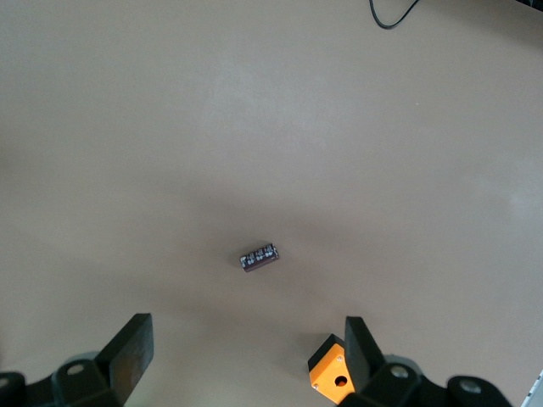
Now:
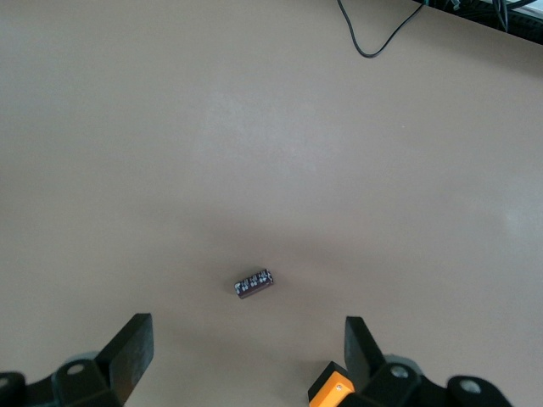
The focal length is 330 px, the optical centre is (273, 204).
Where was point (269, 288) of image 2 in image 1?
[274, 263]
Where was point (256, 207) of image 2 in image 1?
[264, 181]
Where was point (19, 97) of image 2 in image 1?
[16, 56]
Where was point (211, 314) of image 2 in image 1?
[216, 286]
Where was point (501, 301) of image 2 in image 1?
[499, 281]
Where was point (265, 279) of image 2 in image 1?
[271, 253]
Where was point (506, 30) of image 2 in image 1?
[530, 4]
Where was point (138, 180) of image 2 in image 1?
[143, 149]
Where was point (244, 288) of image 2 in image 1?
[250, 262]
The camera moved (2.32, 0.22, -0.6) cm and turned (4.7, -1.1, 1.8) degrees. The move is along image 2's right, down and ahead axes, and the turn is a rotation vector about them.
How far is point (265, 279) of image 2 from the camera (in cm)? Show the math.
Match in image 1: (271, 253)
Lens distortion: small
Without the rotation = (271, 253) rotated by (-4.7, 1.1, -1.8) degrees = (279, 281)
Disparity in x = 279 - 265 = 14 px
Pixels from centre = 279 - 273 = 6 px
Depth = (focal length * move right - pixels from centre * move ahead) / disparity = (330 * 2.32 - 6 * (-0.6)) / 14 = (765.6 - (-3.6)) / 14 = 769.2 / 14 = 54.9 cm
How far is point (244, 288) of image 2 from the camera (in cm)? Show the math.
Match in image 1: (250, 262)
Lens distortion: small
Without the rotation = (250, 262) rotated by (-4.7, 1.1, -1.8) degrees = (258, 291)
Disparity in x = 258 - 244 = 14 px
Pixels from centre = 258 - 273 = -15 px
Depth = (focal length * move right - pixels from centre * move ahead) / disparity = (330 * 2.32 - (-15) * (-0.6)) / 14 = (765.6 - 9) / 14 = 756.6 / 14 = 54.0 cm
